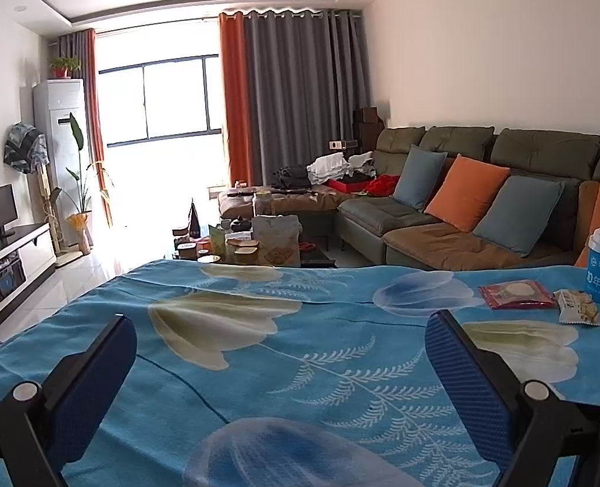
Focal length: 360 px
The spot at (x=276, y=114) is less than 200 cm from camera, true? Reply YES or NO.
NO.
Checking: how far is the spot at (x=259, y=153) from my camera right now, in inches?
146.3 in.
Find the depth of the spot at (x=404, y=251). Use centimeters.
I'd estimate 159.8 cm.
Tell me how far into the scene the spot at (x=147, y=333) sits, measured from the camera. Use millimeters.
I'd say 325 mm.
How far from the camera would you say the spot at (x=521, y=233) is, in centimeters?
Depth: 131.4 cm.
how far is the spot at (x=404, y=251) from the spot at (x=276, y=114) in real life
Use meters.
I'd say 2.588 m.
